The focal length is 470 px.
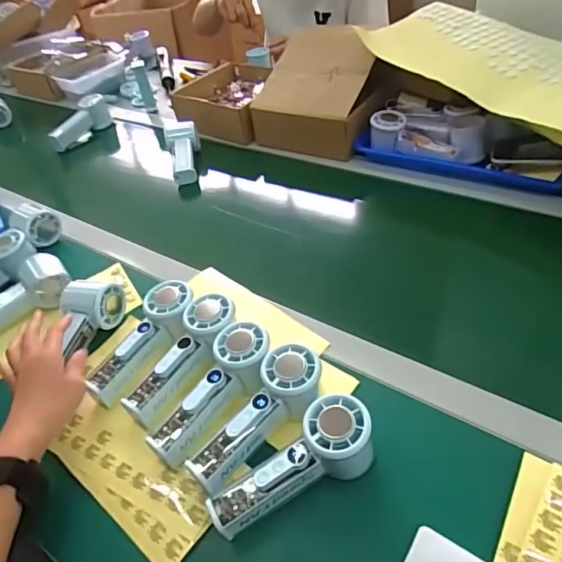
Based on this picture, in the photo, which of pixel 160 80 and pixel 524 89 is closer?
pixel 524 89

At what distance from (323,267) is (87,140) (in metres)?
0.65

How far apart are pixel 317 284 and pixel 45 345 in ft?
3.01

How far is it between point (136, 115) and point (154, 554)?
40.12 inches

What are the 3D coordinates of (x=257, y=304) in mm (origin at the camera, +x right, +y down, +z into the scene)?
(-30, 30, 589)

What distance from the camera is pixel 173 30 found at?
5.473ft

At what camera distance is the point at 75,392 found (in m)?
0.47

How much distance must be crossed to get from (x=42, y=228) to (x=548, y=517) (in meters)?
0.73

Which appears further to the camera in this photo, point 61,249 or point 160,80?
point 160,80

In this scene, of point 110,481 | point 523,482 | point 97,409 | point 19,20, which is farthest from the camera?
point 19,20

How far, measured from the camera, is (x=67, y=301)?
573 millimetres

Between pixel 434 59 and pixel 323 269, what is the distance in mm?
676

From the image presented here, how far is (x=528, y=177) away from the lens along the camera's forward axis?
655mm

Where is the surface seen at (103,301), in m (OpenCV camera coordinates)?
(-0.215, 0.025, 0.571)

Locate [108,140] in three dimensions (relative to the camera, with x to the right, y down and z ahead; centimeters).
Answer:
(-39.0, -31.8, 106.4)

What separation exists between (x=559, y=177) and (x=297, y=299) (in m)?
0.82

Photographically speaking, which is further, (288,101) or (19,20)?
(19,20)

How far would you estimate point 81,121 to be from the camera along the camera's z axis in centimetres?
100.4

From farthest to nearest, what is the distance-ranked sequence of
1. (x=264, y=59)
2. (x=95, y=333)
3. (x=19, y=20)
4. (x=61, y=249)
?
(x=19, y=20)
(x=264, y=59)
(x=61, y=249)
(x=95, y=333)

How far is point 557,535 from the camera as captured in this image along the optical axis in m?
0.36

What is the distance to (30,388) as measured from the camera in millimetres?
446

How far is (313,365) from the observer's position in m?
0.45

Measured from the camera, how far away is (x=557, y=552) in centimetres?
35.0
